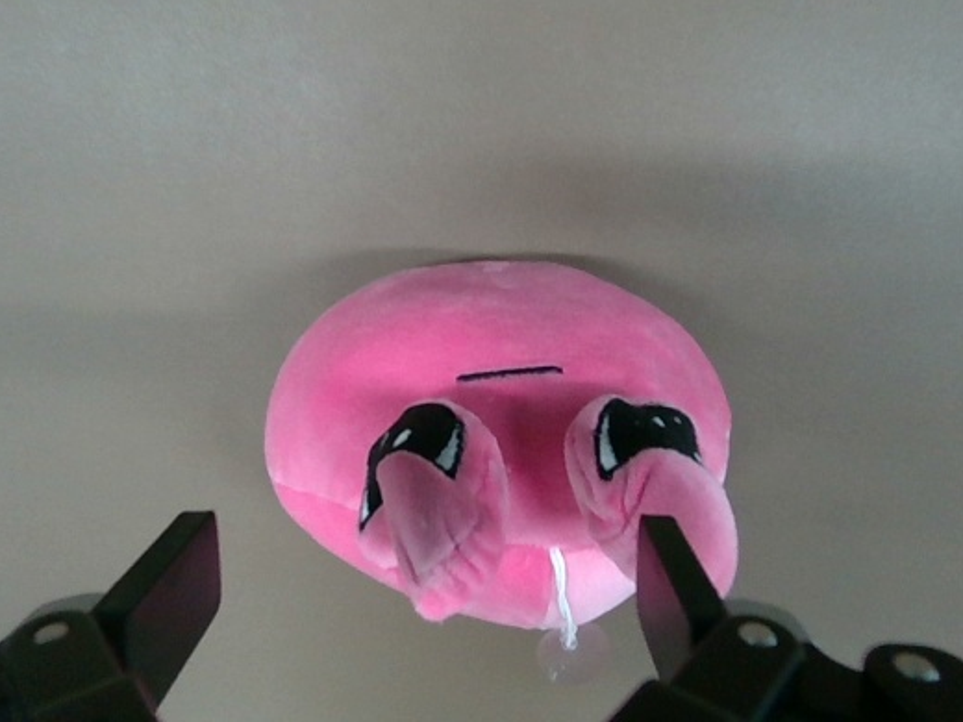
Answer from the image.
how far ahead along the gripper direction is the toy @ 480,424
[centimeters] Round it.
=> Approx. 4 centimeters.
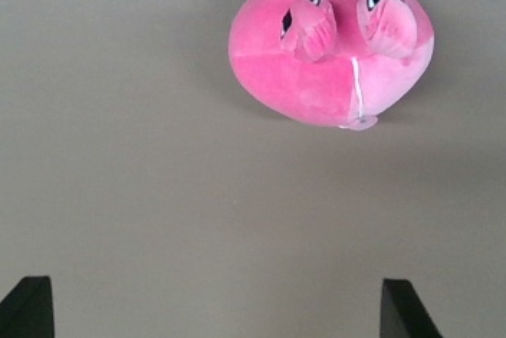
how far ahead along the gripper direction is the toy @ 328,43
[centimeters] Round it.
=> Approx. 29 centimeters.
